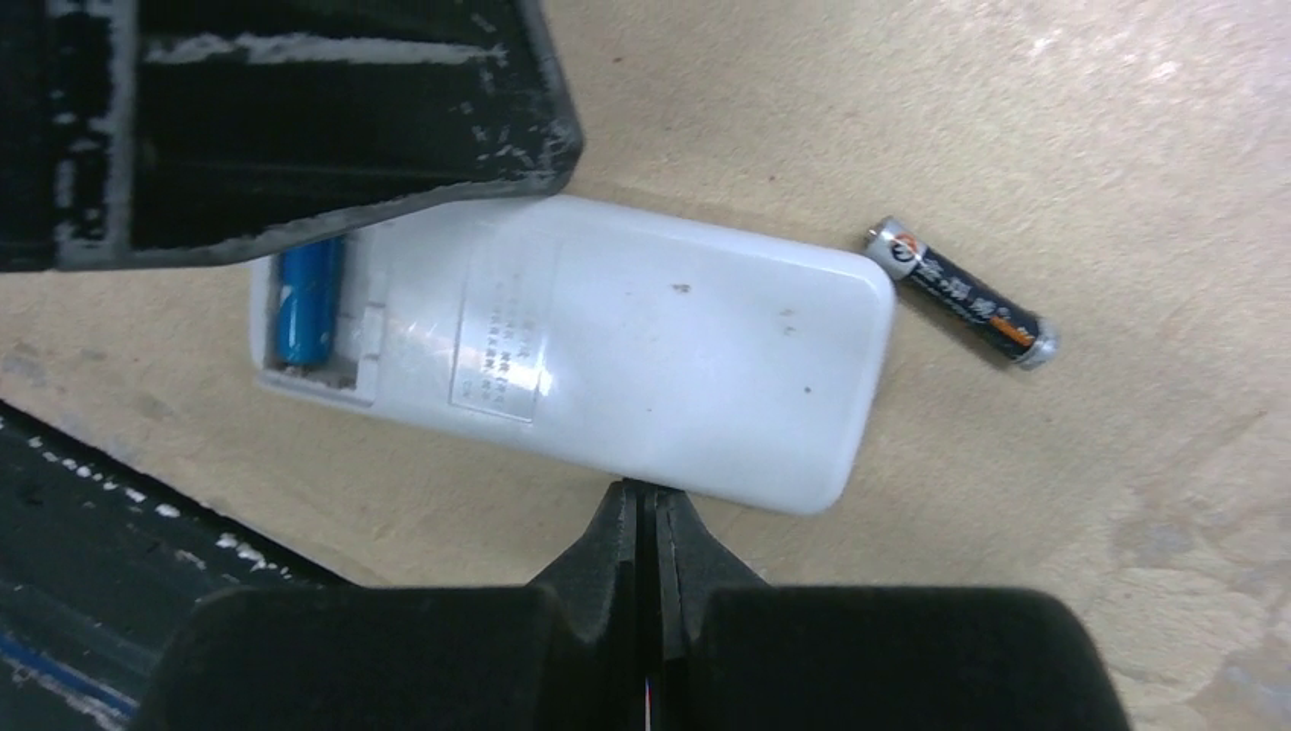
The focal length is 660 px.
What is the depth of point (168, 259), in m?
0.067
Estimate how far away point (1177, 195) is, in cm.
12.9
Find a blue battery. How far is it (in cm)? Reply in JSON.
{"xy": [306, 262], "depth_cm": 13.0}
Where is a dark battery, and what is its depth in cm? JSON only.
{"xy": [1014, 331], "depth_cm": 13.0}
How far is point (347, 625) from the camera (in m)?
0.033
